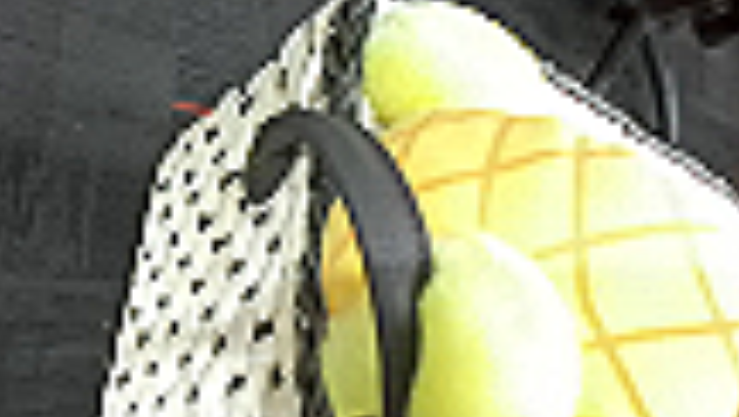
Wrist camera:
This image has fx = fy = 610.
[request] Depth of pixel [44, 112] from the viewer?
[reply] 71.0 centimetres
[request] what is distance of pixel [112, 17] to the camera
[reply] 77.9 centimetres
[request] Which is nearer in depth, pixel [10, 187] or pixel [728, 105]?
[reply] pixel [10, 187]
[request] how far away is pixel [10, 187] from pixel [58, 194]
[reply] 5.5 centimetres
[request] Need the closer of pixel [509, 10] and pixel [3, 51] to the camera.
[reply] pixel [3, 51]
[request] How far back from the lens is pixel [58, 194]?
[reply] 71.4 centimetres
